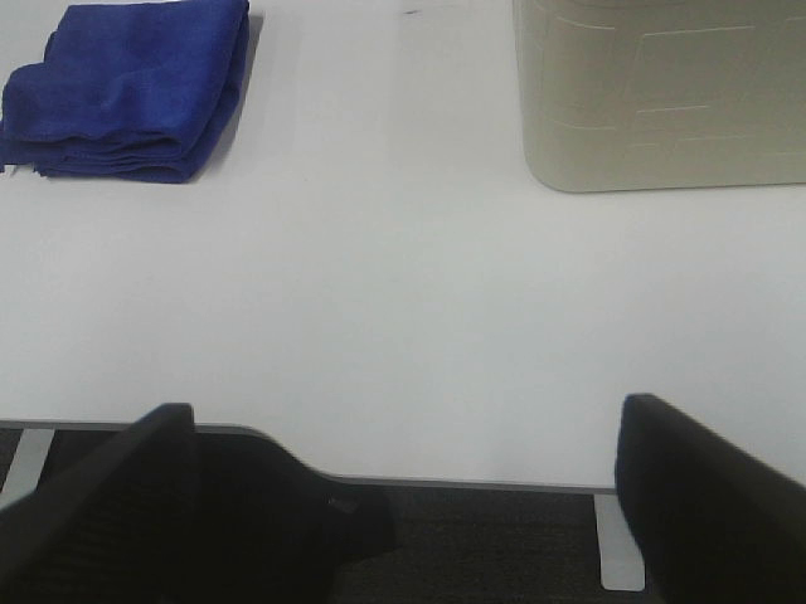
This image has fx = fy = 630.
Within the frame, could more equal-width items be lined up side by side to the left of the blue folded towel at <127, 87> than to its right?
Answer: No
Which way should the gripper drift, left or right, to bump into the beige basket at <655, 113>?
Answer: Right
